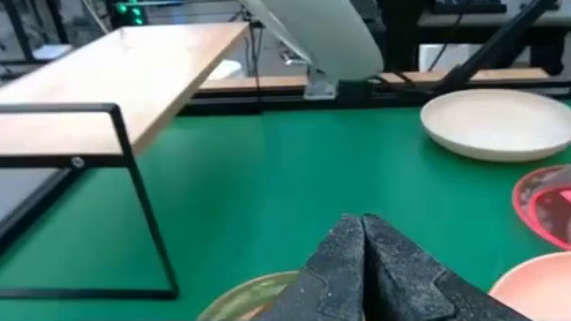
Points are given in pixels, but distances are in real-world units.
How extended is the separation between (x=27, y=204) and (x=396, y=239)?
1.751 feet

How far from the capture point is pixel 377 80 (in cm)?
75.5

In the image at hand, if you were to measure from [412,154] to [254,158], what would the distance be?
0.210 meters

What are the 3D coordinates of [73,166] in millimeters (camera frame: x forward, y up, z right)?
(316, -4, -147)

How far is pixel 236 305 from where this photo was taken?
1.167ft

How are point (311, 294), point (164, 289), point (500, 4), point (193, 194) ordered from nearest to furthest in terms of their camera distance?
point (311, 294)
point (164, 289)
point (193, 194)
point (500, 4)

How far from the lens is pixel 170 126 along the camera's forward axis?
2.362 feet

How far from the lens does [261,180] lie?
54.8cm

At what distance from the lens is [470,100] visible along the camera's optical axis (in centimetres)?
65.4

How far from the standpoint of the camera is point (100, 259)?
445 mm

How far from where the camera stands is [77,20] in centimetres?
404.7

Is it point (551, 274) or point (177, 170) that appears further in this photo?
point (177, 170)

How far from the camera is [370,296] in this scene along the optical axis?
0.280 feet

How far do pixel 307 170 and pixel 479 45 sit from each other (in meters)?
0.662

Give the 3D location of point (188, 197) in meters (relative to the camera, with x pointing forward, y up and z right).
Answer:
(0.530, -0.044, -0.114)

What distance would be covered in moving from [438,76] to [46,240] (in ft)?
2.165

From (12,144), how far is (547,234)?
18.02 inches

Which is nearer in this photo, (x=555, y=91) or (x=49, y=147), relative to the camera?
(x=49, y=147)

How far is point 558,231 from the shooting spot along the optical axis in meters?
0.400

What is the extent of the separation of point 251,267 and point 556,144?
1.267 ft

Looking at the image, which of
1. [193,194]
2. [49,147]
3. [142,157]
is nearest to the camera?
[49,147]

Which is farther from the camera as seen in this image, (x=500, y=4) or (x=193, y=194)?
(x=500, y=4)

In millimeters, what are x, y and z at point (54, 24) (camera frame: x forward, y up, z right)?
(3809, 1133, -1921)
